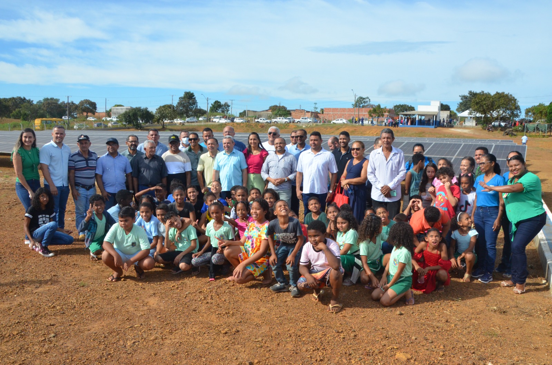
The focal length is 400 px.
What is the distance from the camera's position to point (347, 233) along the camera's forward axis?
543 cm

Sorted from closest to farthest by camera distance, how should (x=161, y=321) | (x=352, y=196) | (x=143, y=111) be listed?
(x=161, y=321), (x=352, y=196), (x=143, y=111)

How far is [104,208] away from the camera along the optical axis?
648 centimetres

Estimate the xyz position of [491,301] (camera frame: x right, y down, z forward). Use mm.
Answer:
(2712, 1505, 5020)

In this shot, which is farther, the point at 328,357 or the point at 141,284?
the point at 141,284

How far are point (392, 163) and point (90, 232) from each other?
16.3ft

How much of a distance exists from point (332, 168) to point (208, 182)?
232cm

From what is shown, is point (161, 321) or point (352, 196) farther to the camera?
point (352, 196)

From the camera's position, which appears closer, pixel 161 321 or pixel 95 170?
pixel 161 321

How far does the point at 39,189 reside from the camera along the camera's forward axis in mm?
6562

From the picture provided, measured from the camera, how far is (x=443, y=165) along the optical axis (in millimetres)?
6832

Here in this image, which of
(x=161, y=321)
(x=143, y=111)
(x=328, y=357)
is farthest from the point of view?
(x=143, y=111)

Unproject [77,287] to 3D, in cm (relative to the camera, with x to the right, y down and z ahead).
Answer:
(-262, 139, 525)

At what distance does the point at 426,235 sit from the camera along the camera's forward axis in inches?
214

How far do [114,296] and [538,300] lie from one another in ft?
17.7

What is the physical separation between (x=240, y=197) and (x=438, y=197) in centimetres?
305

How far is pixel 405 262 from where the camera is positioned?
15.9ft

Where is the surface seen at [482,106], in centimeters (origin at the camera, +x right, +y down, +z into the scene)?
(2435, -894, 4688)

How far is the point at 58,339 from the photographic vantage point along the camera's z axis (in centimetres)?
397

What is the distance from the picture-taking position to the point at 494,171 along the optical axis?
19.2 ft

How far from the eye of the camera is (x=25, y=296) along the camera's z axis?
498 cm

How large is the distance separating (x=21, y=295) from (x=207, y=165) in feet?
11.4

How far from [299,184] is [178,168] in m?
2.27
